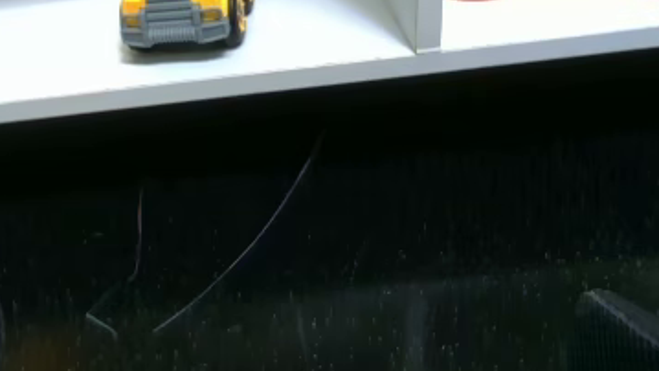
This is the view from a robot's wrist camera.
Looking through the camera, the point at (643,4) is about 0.318 metres away.
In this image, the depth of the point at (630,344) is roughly 0.091 metres.
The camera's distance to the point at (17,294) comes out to 0.306 metres.
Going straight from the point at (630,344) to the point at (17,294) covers 0.303 metres.
